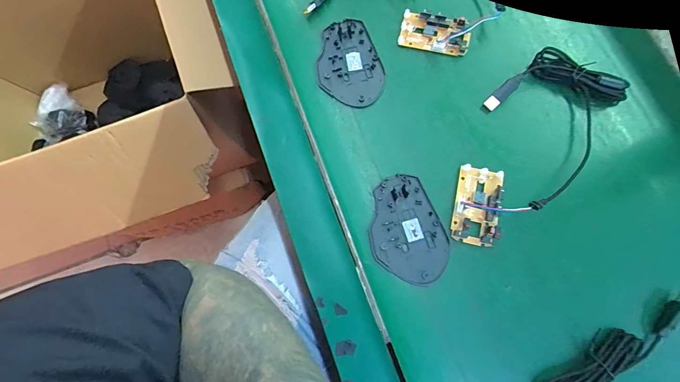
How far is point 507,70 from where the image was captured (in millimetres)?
384

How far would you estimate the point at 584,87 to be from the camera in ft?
1.28

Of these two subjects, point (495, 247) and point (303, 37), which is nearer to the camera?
point (303, 37)

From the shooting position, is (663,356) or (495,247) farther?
(495,247)

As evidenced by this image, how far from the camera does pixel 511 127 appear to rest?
1.254ft

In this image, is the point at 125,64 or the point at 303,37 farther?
the point at 125,64

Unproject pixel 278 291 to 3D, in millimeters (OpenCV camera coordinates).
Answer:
(-89, 146, 500)

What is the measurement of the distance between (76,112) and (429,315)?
965mm

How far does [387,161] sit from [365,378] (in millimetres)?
212

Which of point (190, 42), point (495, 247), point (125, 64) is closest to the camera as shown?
point (495, 247)

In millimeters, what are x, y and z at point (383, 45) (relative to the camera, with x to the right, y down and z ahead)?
(51, -171, 405)

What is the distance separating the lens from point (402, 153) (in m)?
0.37

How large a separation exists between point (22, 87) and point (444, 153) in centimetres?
96.8

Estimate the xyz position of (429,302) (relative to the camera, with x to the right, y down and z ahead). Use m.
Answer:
(0.143, 0.177, 0.550)

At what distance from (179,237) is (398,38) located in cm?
98.1

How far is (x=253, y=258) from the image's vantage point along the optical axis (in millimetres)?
509

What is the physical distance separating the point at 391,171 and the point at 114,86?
91.1 cm

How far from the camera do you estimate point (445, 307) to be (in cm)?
51.9

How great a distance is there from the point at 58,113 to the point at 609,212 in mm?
1159

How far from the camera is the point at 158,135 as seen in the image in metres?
0.53

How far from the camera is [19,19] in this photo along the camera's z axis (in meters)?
0.69

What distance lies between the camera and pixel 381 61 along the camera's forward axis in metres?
0.40

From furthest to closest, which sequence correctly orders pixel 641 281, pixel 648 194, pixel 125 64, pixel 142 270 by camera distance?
pixel 125 64, pixel 648 194, pixel 641 281, pixel 142 270
